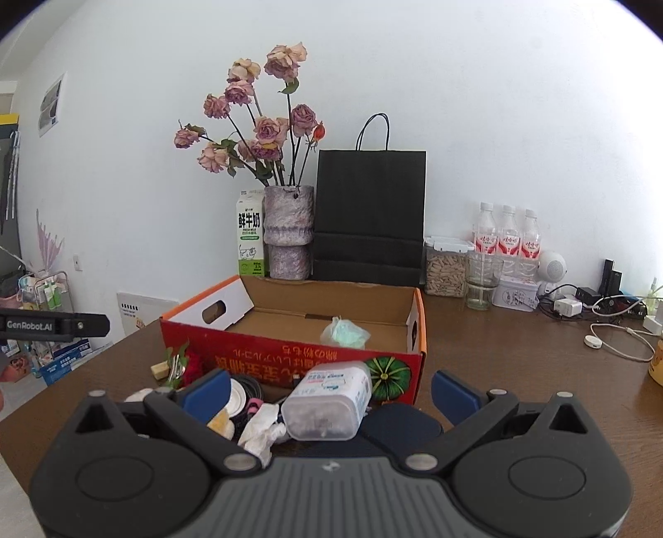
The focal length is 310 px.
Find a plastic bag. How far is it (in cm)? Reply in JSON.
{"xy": [342, 333], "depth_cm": 38.3}
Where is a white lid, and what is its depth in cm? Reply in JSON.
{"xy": [440, 243], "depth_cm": 65.2}
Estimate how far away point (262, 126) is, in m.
0.567
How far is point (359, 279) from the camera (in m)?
0.722
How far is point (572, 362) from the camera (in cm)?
38.6
